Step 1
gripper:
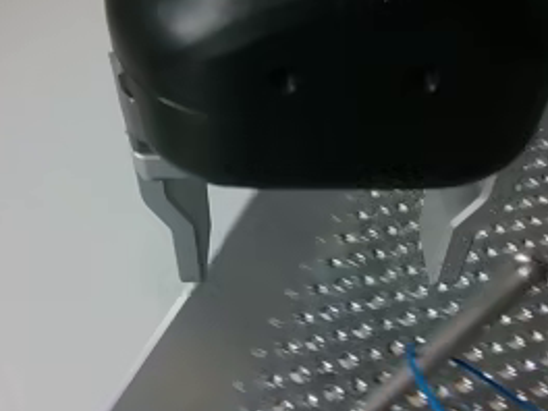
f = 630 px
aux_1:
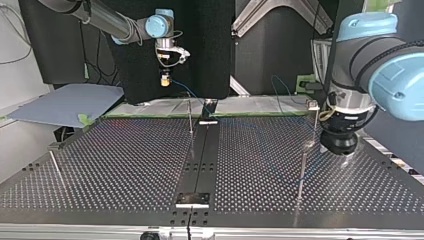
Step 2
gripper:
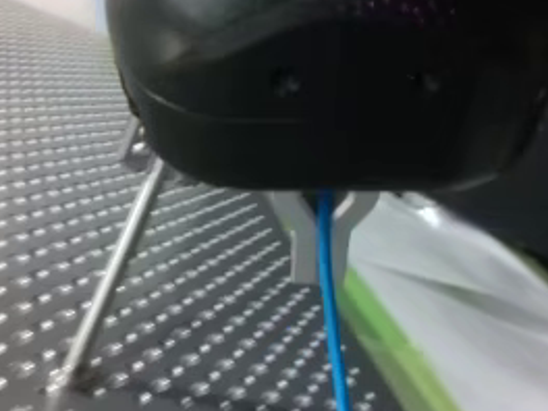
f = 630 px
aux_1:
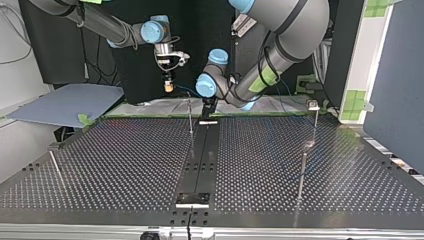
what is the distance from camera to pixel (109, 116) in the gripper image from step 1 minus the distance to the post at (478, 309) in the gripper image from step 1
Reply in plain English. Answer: Pixel (109, 116) in the gripper image from step 1 sits 18.3 centimetres further back.
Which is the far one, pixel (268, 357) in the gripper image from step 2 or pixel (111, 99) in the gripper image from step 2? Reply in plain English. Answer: It would be pixel (111, 99) in the gripper image from step 2.
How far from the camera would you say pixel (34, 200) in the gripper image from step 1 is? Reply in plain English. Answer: 35.2 centimetres or so.
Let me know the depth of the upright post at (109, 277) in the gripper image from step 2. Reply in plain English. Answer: It's about 24.4 centimetres away.
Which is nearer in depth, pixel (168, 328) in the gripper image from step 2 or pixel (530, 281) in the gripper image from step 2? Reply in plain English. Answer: Going with pixel (168, 328) in the gripper image from step 2.
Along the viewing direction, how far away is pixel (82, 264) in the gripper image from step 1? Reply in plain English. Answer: Its depth is about 33.5 centimetres.
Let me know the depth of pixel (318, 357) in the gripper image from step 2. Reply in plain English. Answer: 36.6 centimetres or so.
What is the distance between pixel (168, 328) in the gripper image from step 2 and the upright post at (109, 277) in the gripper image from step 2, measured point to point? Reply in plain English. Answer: About 8.8 centimetres, straight-line.
